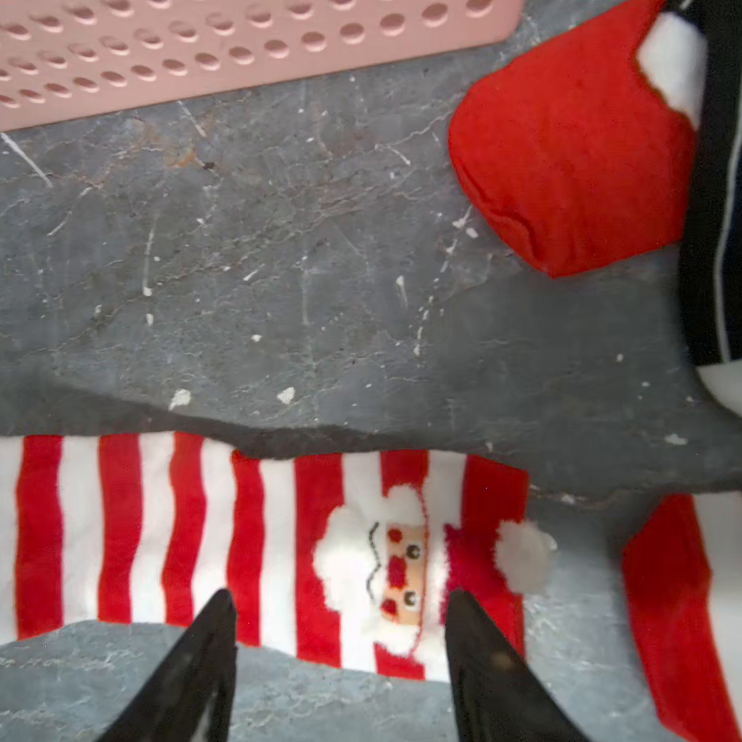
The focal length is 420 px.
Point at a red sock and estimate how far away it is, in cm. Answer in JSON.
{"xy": [569, 145], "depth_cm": 14.9}
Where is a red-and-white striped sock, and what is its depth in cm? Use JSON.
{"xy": [38, 534], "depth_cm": 16.7}
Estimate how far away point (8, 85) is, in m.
0.180
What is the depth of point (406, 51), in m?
0.162
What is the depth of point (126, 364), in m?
0.197
